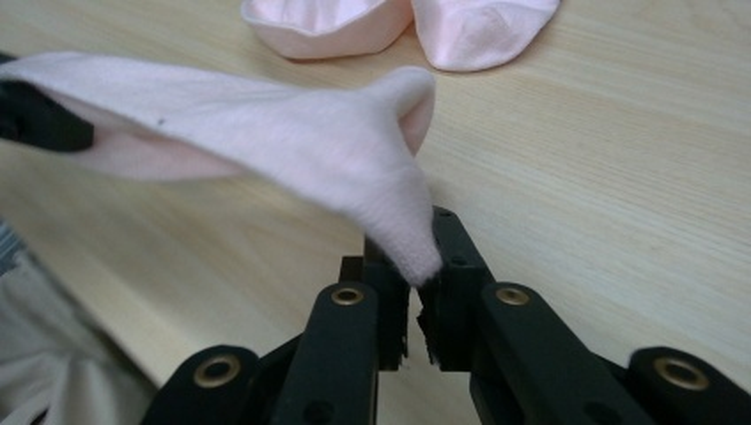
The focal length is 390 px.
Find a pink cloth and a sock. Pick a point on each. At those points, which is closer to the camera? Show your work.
Pink cloth: pixel (192, 123), depth ≈ 9.2 cm
Sock: pixel (475, 32), depth ≈ 17.4 cm
Compare the depths: 9.2 < 17.4
Closer to the camera: pink cloth
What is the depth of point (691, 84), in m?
0.154
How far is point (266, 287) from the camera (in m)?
0.152
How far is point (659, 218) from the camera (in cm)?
13.2
